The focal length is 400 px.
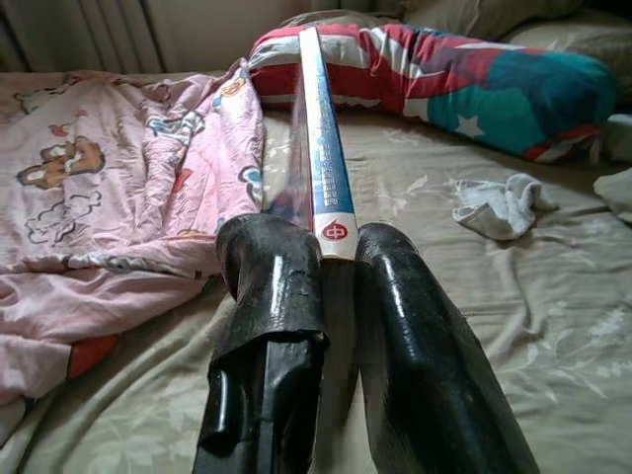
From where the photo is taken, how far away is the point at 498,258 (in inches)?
24.01

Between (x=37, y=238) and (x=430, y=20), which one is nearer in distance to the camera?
(x=37, y=238)

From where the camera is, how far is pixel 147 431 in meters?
0.412

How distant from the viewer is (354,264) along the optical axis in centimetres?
8.7

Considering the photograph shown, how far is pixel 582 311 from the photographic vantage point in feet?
1.721

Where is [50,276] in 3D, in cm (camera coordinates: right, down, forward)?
(-34.0, 5.4, 50.7)

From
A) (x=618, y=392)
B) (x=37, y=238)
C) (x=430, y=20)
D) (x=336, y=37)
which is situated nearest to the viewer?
(x=618, y=392)

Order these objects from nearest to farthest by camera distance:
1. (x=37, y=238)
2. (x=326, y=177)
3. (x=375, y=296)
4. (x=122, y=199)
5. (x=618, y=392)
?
1. (x=375, y=296)
2. (x=326, y=177)
3. (x=618, y=392)
4. (x=37, y=238)
5. (x=122, y=199)

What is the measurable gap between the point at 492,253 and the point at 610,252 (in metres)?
0.183

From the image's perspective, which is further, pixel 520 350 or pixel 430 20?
pixel 430 20

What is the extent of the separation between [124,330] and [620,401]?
57.1cm

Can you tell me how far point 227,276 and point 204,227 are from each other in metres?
0.584

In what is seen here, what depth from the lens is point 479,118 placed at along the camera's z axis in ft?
2.651

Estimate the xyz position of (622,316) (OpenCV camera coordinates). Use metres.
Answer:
(0.407, 0.108, 0.515)

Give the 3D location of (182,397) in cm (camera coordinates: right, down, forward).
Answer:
(-14.9, 18.4, 44.4)

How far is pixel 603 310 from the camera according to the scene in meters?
0.524

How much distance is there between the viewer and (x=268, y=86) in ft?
3.332

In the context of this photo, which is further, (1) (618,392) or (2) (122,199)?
(2) (122,199)

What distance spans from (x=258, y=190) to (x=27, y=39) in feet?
3.756

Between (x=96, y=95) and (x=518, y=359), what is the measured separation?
1.212 m

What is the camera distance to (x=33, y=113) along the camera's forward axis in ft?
3.296

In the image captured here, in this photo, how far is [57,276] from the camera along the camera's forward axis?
505 mm

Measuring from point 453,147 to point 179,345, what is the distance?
68.9 cm
